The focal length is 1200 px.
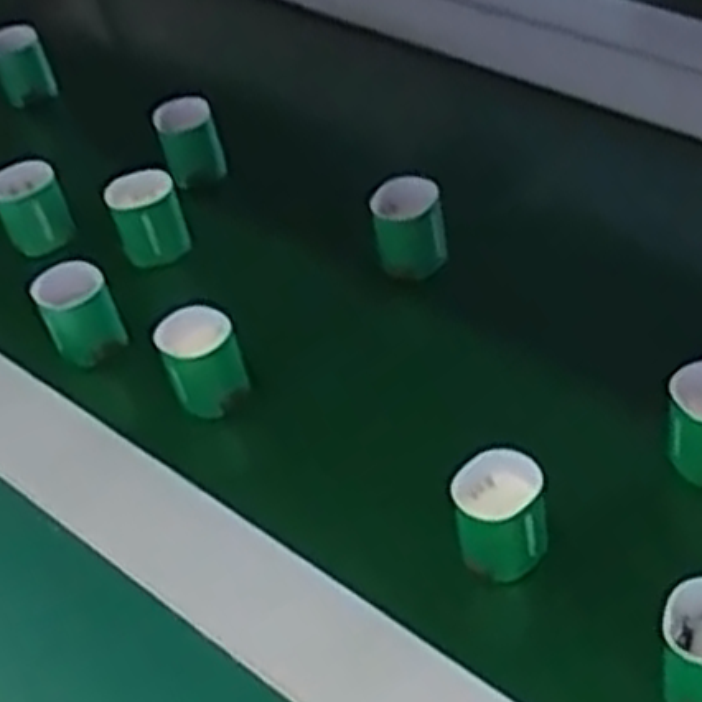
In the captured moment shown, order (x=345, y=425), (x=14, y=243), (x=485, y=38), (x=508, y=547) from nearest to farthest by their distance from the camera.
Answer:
1. (x=508, y=547)
2. (x=345, y=425)
3. (x=14, y=243)
4. (x=485, y=38)

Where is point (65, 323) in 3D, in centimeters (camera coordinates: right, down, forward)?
(-12.2, -1.2, 52.7)

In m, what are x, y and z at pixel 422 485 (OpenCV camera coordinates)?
(0.031, 0.058, 0.522)

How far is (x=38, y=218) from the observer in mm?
582

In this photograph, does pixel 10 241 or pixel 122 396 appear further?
pixel 10 241

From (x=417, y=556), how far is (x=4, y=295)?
266mm

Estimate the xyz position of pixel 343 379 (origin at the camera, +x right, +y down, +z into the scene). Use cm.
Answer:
(-0.3, 1.3, 53.5)

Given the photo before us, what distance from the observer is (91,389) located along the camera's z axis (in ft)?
1.780

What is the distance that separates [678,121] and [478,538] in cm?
31.3

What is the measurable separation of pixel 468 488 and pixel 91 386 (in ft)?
0.678

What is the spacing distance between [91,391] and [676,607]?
11.29 inches

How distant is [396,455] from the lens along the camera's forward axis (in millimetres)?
528

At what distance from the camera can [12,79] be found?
683 mm

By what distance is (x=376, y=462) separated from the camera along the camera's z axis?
53.2cm

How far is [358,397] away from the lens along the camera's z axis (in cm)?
53.4

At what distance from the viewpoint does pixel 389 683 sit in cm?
40.3

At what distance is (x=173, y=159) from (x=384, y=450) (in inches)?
7.28

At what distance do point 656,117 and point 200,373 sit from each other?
0.296 metres

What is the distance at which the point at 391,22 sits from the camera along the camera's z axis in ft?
2.489

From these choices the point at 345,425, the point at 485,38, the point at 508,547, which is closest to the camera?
the point at 508,547

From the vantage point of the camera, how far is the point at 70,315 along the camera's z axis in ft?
1.712

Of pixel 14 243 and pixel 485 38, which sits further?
pixel 485 38

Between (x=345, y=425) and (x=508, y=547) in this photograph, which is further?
(x=345, y=425)
